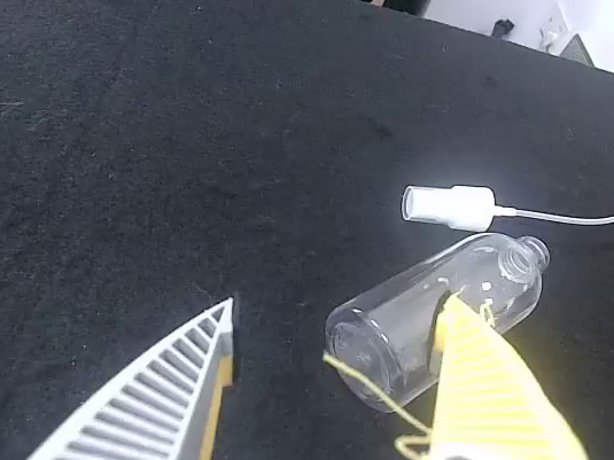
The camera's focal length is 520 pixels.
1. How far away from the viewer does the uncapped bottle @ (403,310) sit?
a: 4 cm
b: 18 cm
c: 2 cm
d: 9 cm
b
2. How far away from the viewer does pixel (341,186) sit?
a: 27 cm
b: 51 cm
a
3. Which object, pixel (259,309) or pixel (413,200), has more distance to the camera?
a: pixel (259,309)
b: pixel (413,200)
b
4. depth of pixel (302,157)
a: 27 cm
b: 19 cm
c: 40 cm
a
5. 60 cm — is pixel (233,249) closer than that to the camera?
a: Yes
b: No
a
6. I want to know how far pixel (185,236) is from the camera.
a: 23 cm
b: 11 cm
a
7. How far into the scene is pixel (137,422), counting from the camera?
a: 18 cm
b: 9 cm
b
